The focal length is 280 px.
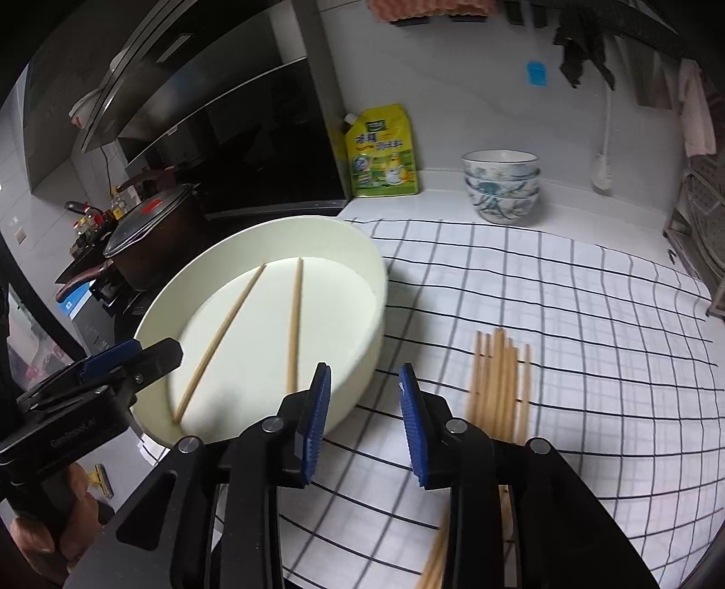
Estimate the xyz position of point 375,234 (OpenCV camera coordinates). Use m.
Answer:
(0.017, -0.109, 0.400)

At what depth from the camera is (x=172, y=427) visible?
8.31 inches

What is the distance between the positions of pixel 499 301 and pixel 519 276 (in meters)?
0.05

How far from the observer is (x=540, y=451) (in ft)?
0.21

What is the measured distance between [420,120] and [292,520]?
22.84 inches

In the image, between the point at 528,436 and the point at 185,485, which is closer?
the point at 185,485

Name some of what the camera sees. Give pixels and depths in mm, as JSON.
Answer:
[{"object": "checked cloth", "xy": [567, 317], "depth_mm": 244}]

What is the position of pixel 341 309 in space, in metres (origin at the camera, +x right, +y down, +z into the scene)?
(-0.023, 0.000, 0.285)

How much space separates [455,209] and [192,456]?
1.543ft

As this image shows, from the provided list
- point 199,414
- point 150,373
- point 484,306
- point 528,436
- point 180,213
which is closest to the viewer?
point 150,373

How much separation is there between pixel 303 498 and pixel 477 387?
17.4 centimetres

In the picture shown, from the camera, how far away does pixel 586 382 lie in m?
0.19

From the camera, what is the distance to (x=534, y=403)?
198 mm

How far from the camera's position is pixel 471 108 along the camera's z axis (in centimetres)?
35.6

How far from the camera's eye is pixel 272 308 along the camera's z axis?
1.009 feet

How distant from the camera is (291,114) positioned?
39.8 centimetres

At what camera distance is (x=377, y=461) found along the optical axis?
195mm

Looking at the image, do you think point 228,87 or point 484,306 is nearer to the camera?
point 484,306
